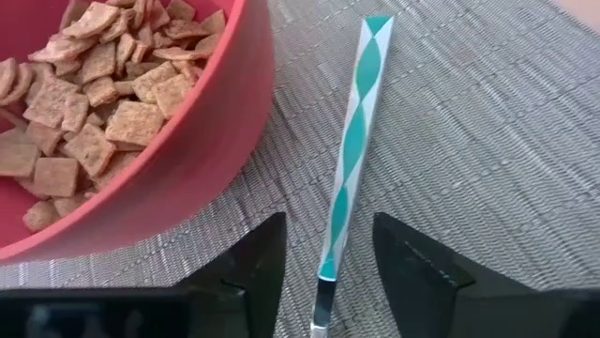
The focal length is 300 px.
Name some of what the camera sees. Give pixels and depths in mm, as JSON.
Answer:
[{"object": "spoon", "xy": [349, 160], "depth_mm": 123}]

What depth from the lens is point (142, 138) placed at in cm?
11.7

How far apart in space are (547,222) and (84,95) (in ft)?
0.580

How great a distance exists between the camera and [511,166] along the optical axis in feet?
0.356

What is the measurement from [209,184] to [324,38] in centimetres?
10.2

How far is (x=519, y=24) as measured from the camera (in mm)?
126

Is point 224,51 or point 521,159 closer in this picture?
point 224,51

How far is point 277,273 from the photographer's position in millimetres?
86

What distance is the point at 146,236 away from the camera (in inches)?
3.77

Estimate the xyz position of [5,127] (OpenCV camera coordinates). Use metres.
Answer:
(-0.130, -0.020, 0.132)

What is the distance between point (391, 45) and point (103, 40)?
4.90 inches

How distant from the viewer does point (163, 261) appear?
0.138 meters

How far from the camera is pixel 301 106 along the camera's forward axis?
0.145 meters

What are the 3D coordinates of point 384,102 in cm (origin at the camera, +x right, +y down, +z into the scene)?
(3.6, -3.0, 13.2)

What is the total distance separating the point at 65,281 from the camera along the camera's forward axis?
0.152 meters

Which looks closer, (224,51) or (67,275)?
(224,51)

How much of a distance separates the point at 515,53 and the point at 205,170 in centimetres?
12.9
